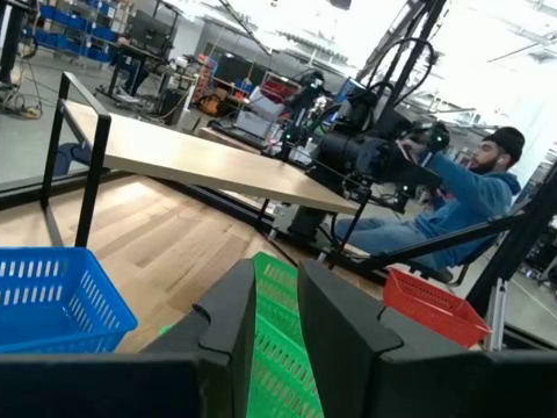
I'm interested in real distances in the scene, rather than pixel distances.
Report the point-to-point distance between the point at (435, 131) and the point at (115, 142).
About 515 millimeters
Estimate, in the real 3D scene, the distance from the point at (154, 294) to the point at (181, 30).
About 4120 millimeters
How far is the point at (115, 142) from where the picture was taken?
About 373 millimeters
distance from camera to the point at (181, 30)?
About 3913 millimeters
Which of the point at (447, 44) or the point at (486, 338) is the shorter distance from the camera?
The point at (486, 338)
What's the distance to the point at (435, 131) from the camera position?
About 652 millimeters
Next, the distance between the point at (486, 338) and the point at (447, 44).
About 3628 millimeters
